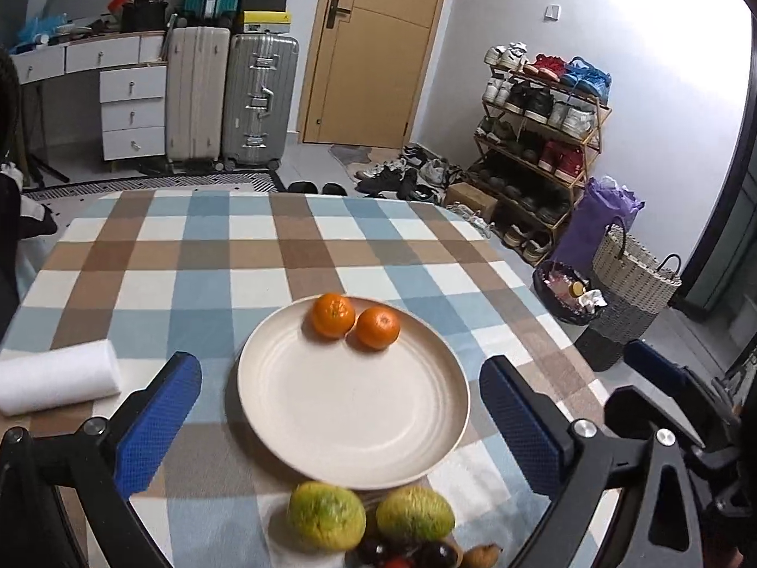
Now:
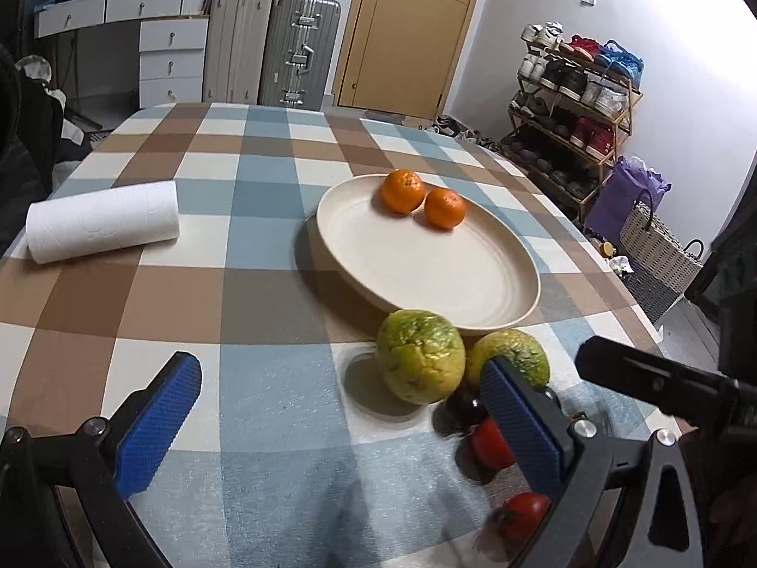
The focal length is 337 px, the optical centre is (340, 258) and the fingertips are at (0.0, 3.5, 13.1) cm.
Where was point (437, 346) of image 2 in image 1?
[332, 524]
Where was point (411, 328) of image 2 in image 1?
[310, 509]
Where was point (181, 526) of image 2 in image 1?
out of view
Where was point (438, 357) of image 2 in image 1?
[333, 533]
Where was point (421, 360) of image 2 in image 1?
[318, 535]
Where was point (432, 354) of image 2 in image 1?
[328, 530]
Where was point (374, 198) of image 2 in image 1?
[304, 323]
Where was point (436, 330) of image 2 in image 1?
[331, 510]
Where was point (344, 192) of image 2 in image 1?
[272, 327]
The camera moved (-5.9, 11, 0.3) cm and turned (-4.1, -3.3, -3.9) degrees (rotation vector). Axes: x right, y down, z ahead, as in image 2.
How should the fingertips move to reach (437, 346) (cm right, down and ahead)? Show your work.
Match in image 1: (332, 524)
Lens distortion: too large to triangulate
Depth by eye ≈ 17.5 cm
Right of the camera ≈ 5.4 cm
Down from the camera ≈ 4.8 cm
Offset = (right, down, depth) − fingertips = (5.4, 4.8, 17.5) − (0.0, 3.5, 13.1) = (5.4, 1.3, 4.4) cm
Between the fingers? no
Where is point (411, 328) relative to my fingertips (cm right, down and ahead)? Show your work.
Match in image 1: (310, 509)
Lens distortion: too large to triangulate
Depth by eye ≈ 18.3 cm
Right of the camera ≈ 4.0 cm
Down from the camera ≈ 3.9 cm
Offset = (right, down, depth) − fingertips = (4.0, 3.9, 18.3) − (0.0, 3.5, 13.1) = (4.0, 0.4, 5.2) cm
Between the fingers? no
